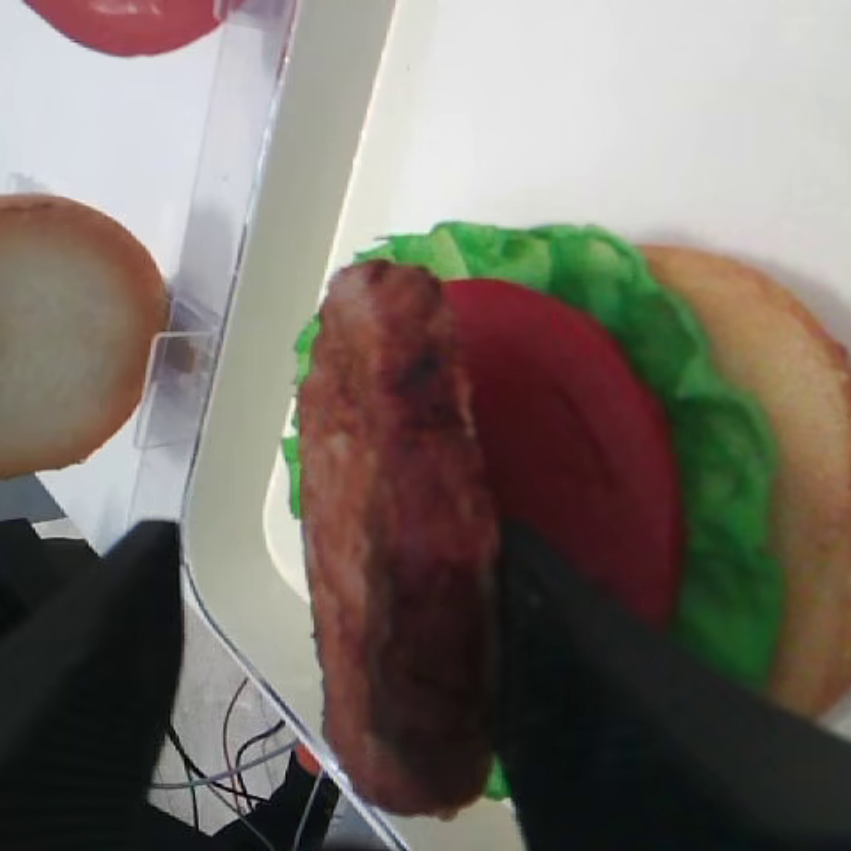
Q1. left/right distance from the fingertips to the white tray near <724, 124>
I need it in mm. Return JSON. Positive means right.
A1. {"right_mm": 74}

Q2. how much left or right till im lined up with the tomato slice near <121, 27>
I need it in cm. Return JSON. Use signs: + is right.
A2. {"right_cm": -5.3}

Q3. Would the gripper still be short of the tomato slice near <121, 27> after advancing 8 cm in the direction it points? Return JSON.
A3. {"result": true}

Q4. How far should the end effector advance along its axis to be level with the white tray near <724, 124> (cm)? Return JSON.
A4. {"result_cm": 6.3}

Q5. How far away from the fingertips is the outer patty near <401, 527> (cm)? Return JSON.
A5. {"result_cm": 1.9}

